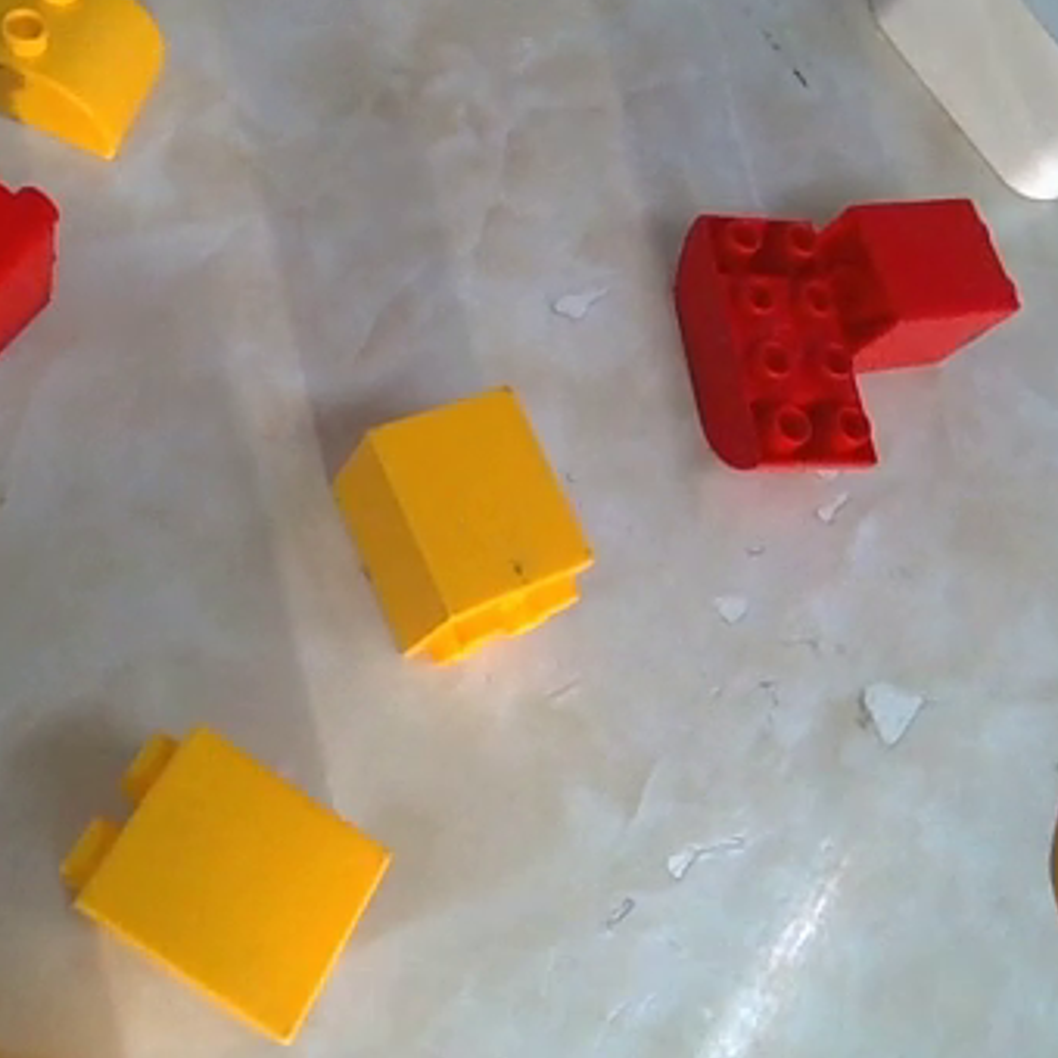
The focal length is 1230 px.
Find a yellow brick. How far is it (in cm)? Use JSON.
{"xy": [231, 879], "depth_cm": 18.7}
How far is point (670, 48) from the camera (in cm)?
33.9
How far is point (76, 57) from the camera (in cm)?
25.9
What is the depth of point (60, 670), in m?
0.223
